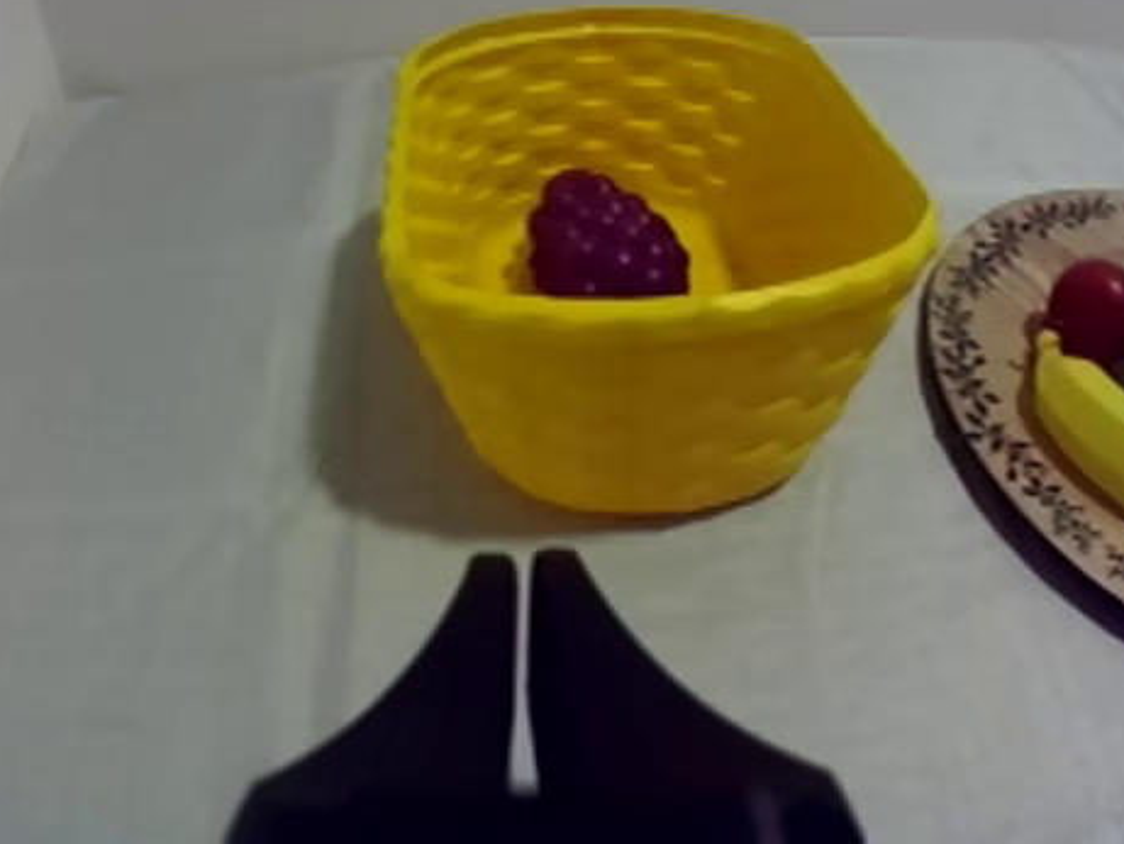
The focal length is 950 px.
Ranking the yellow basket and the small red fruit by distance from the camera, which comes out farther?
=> the small red fruit
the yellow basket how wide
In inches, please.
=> approximately 7 in
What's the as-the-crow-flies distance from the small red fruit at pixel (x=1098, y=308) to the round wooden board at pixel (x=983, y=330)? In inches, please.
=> approximately 2 in
